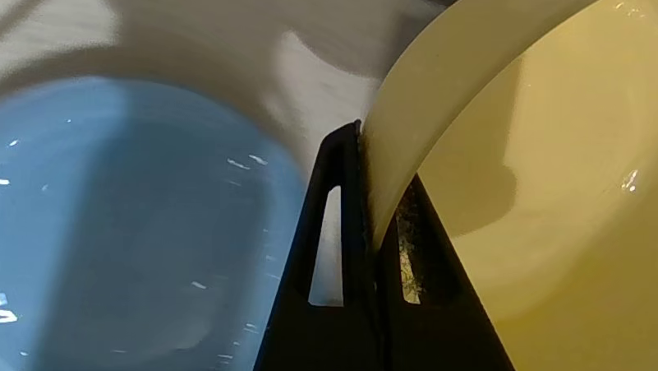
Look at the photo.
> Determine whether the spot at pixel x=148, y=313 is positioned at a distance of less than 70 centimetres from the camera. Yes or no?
Yes.
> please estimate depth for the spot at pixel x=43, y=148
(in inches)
9.7 inches or so.
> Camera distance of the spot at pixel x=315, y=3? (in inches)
Somewhere near 11.1 inches.
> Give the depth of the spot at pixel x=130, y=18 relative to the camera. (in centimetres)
Roughly 25.2 centimetres.
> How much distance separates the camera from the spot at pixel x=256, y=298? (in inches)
I'd estimate 11.8 inches.
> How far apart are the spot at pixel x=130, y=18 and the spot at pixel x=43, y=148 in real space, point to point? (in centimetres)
Somewhere around 7.4 centimetres.
